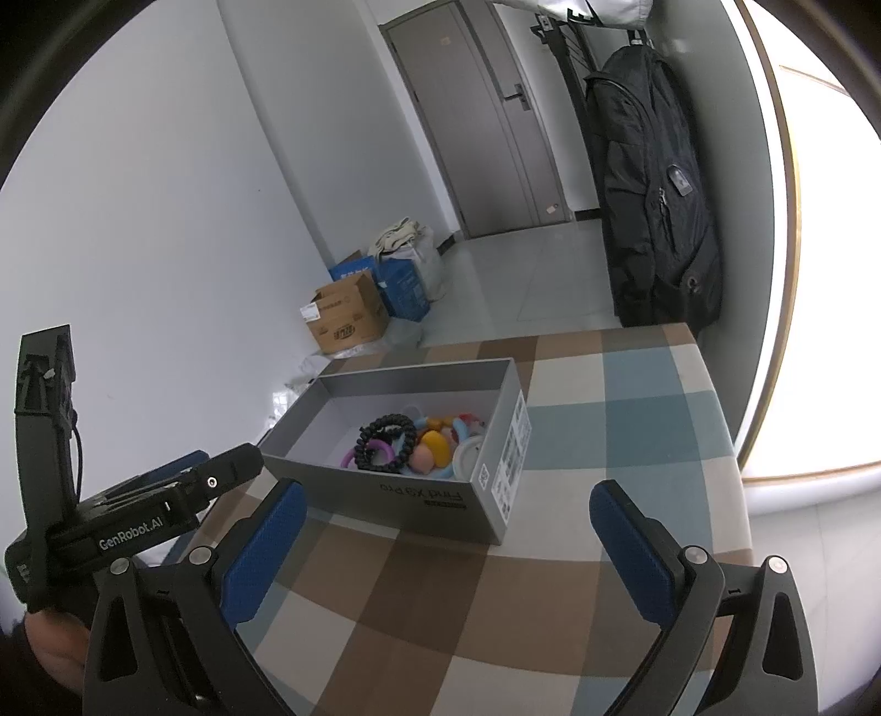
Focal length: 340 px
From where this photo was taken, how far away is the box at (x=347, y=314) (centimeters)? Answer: It's 116 cm away.
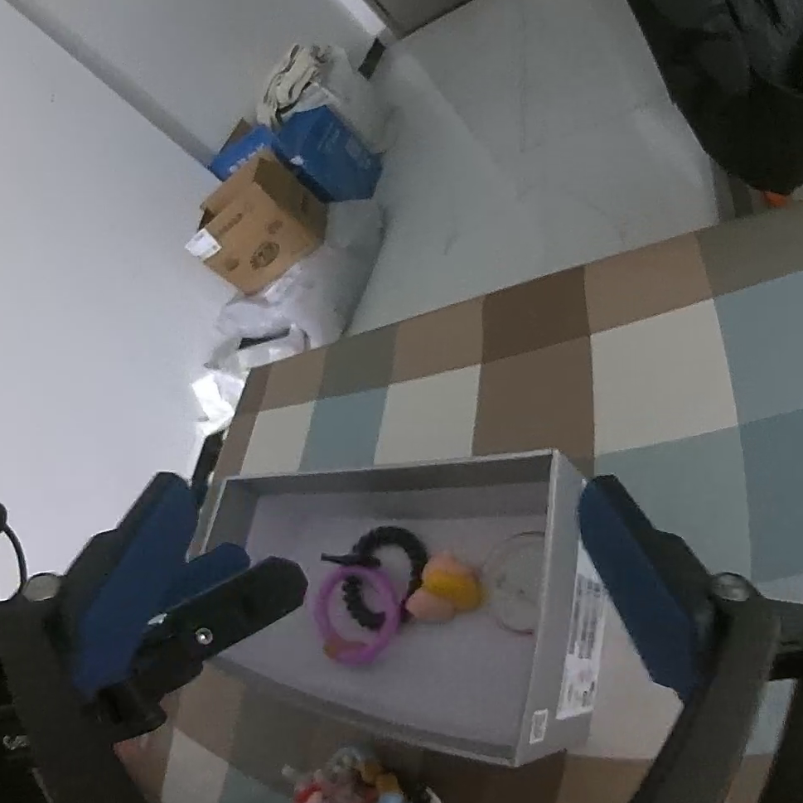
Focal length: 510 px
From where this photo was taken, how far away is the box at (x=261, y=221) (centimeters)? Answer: It's 110 cm away.
